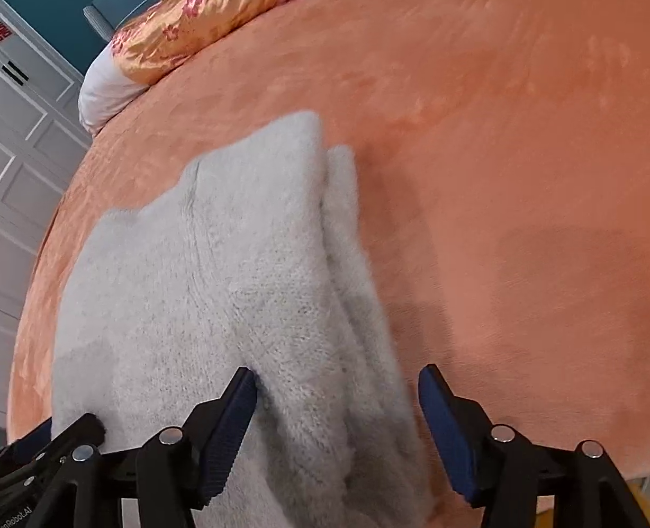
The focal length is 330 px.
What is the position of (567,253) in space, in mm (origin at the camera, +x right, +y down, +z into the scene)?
(119, -7, 128)

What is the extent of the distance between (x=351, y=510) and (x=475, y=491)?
0.059 metres

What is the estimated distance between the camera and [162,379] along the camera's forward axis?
0.127 meters

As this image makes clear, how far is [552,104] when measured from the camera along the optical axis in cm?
17.0

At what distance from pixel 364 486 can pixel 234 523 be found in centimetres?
5.4

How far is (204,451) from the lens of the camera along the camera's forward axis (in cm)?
6.6

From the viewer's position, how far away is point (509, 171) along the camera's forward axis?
0.164 meters

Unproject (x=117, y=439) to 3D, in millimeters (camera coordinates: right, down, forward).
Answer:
(-111, 90, 127)

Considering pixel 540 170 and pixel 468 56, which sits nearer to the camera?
pixel 540 170

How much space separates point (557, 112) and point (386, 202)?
144 millimetres

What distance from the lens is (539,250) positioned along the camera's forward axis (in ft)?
0.448

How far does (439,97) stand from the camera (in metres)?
0.219

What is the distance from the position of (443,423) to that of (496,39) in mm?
338

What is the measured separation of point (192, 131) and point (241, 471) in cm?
43.7

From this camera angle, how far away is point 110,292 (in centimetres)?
16.7

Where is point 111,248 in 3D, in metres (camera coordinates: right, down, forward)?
(-0.152, -0.014, 0.196)

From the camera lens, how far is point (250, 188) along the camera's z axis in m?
0.155

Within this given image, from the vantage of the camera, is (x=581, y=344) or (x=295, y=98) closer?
(x=581, y=344)

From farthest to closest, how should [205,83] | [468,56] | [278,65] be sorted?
[205,83] > [278,65] > [468,56]

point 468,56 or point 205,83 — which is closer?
point 468,56

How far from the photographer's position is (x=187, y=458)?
2.53 inches

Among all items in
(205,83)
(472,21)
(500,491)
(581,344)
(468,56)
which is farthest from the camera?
(205,83)

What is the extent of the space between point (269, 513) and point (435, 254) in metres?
0.142
